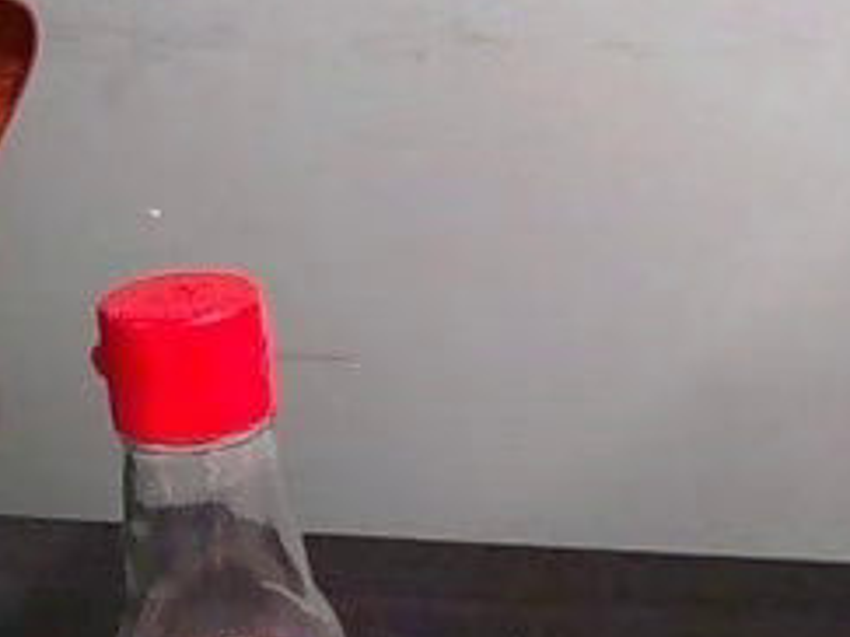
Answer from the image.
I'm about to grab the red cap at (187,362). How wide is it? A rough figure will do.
~3 cm
